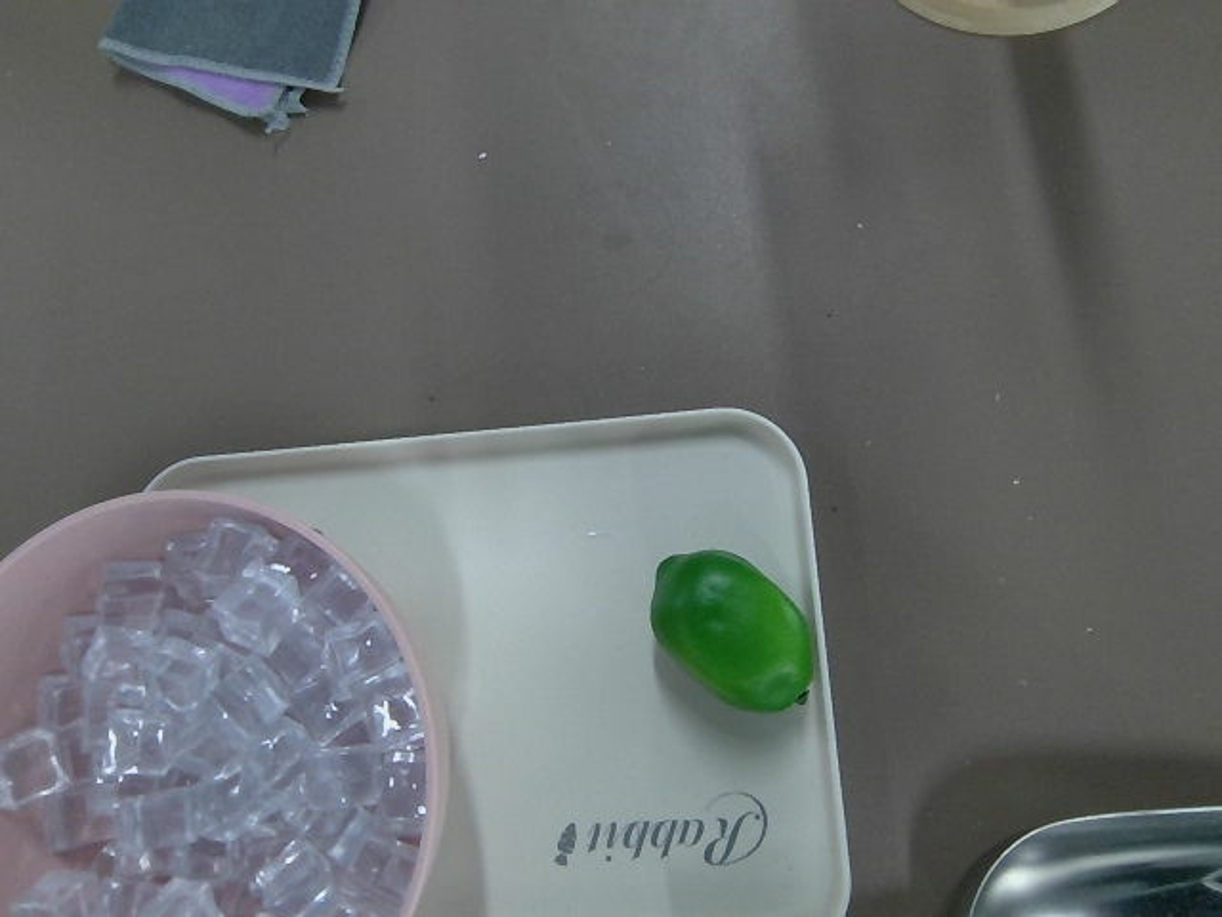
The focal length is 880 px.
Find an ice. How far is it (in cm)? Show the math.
Location: (31, 772)
Opposite edges: (16, 735), (35, 799)
Span in pixels = √((35 − 16)² + (799 − 735)²) = 67 px
Physical span ≈ 2.6 cm
Distance from the camera = focal length × physical span ÷ span in pixels = 880 × 2.6 ÷ 67 = 34.1 cm
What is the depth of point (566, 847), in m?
0.362
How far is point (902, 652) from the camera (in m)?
0.359
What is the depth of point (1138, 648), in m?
0.347
